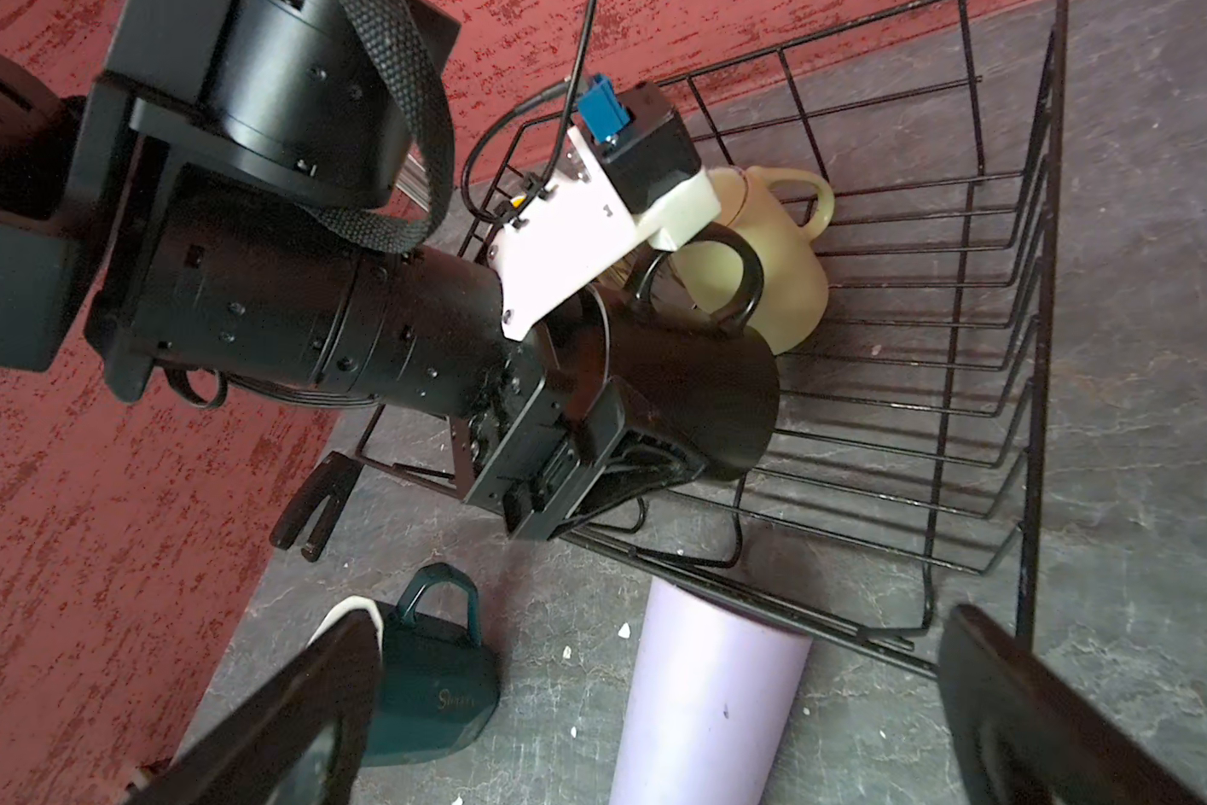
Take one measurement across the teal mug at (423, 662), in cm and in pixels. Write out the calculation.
Real size ≈ 11.0 cm
Edge pixels: (409, 580), (440, 758)
Size in the image = √((440 - 409)² + (758 - 580)²) = 181 px
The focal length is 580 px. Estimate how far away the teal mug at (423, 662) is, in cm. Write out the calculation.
Depth = focal length · real size / size in the image = 580 · 11.0 / 181 = 35.2 cm
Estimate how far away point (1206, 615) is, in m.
0.243
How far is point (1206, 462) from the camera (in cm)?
26.6
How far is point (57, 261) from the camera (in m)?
0.133
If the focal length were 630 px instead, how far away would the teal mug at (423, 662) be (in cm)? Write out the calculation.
Depth = focal length · real size / size in the image = 630 · 11.0 / 181 = 38.3 cm
